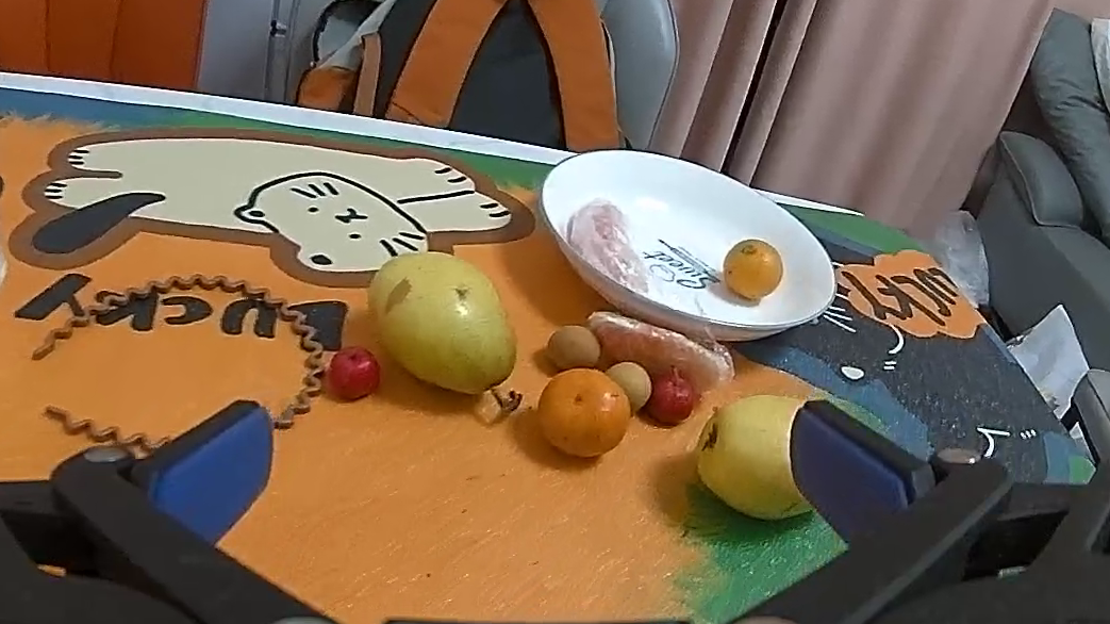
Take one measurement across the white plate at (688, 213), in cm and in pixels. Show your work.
Actual span ~ 19.9 cm
Opposite edges: (539, 198), (833, 296)
Span in pixels = sqrt((833 - 539)**2 + (296 - 198)**2) = 310 px
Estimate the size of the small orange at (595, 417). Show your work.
Actual span ~ 4.2 cm
Opposite edges: (543, 392), (624, 432)
Span in pixels = sqrt((624 - 543)**2 + (432 - 392)**2) = 90 px
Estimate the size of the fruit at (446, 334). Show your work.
Actual span ~ 7.1 cm
Opposite edges: (415, 254), (469, 393)
Span in pixels = sqrt((469 - 415)**2 + (393 - 254)**2) = 149 px
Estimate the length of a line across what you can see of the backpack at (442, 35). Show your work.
Actual span ~ 33.9 cm
Opposite edges: (321, 15), (613, 64)
Span in pixels = sqrt((613 - 321)**2 + (64 - 15)**2) = 296 px
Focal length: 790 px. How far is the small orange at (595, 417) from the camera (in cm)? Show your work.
Distance = focal length * actual span / span in pixels = 790 * 4.2 / 90 = 36.9 cm
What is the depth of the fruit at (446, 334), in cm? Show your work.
Distance = focal length * actual span / span in pixels = 790 * 7.1 / 149 = 37.6 cm
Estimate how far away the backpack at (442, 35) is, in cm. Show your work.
Distance = focal length * actual span / span in pixels = 790 * 33.9 / 296 = 90.5 cm
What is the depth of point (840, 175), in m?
1.946
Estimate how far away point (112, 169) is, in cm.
47.5
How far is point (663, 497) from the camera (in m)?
0.355
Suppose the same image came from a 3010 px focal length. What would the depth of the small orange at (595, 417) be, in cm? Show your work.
Distance = focal length * actual span / span in pixels = 3010 * 4.2 / 90 = 140.5 cm
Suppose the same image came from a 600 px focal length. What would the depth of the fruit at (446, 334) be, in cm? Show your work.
Distance = focal length * actual span / span in pixels = 600 * 7.1 / 149 = 28.6 cm
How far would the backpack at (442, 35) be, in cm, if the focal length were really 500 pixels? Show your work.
Distance = focal length * actual span / span in pixels = 500 * 33.9 / 296 = 57.3 cm
